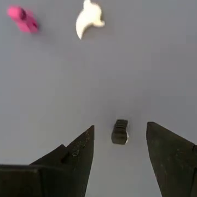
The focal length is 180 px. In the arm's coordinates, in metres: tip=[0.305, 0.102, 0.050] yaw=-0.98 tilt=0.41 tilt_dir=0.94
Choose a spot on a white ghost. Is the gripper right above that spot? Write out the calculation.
White ghost: pixel (89, 20)
Where the gripper would land: (118, 125)
Gap right in the picture ≈ -0.027 m
Gap up in the picture ≈ 0.094 m
Picture right, in the arm's axes = (cos(yaw), sin(yaw)) = (cos(-0.98), sin(-0.98)) = (0.557, -0.830)
Picture up, in the arm's axes = (-sin(yaw), cos(yaw)) = (0.830, 0.557)
Move = gap right · picture right + gap up · picture up = -0.027 · (0.557, -0.830) + 0.094 · (0.830, 0.557) = (0.063, 0.075) m
Target = tip + move = (0.305, 0.102) + (0.063, 0.075) = (0.368, 0.177) m
Distance to move = √(0.063² + 0.075²) = 0.098 m
Lined up (within 0.02 m)? 0.098 ≥ 0.02, so no
